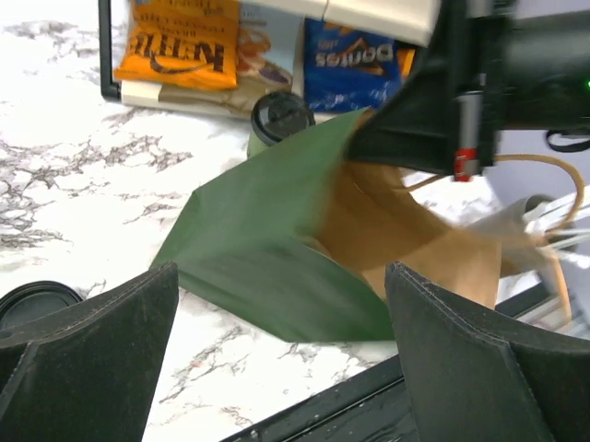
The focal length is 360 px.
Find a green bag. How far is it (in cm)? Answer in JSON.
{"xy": [236, 248], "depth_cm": 27.5}
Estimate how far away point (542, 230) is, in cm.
46.8
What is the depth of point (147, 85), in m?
0.523
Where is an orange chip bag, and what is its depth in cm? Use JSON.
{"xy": [181, 46], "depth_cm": 51.3}
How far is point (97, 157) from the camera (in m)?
0.494
